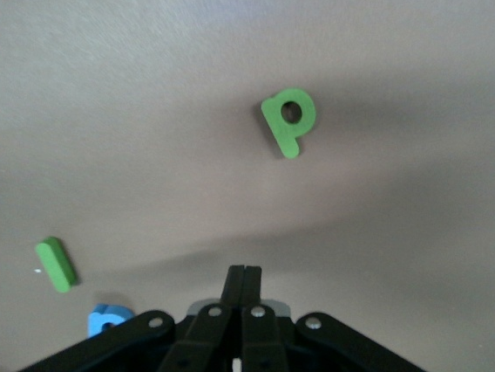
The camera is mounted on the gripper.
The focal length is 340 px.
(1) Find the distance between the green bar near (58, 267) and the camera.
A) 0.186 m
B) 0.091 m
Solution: A)
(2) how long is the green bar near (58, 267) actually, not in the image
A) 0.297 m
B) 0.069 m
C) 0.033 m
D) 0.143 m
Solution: C)
